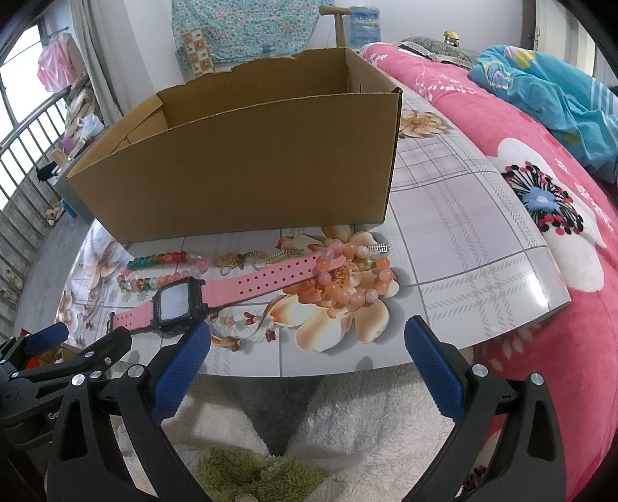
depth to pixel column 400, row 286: 17.7 cm
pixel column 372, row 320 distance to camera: 16.5 cm
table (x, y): column 464, row 239
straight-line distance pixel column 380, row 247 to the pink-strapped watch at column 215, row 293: 14.7 cm
